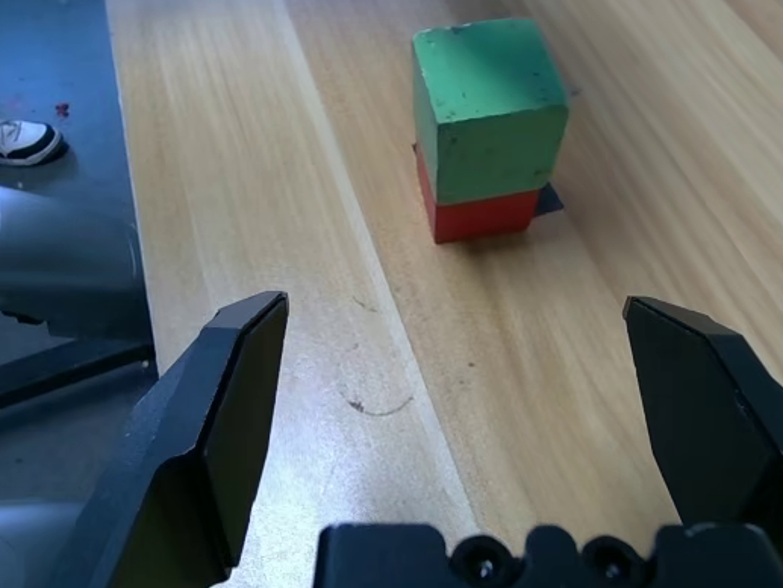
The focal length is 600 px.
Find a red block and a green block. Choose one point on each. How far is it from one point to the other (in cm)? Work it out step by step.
Red block: at (508, 214), depth ≈ 23.0 cm
Green block: at (491, 96), depth ≈ 17.3 cm
Gap across the image ≈ 3.1 cm
Depth gap = 23.0 - 17.3 = 5.7 cm
Total distance = √(gap across the image² + depth gap²) = √(3.1² + 5.7²) = 6.5 cm
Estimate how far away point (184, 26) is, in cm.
30.9
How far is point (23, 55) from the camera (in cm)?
140.3
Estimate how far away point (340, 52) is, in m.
0.297
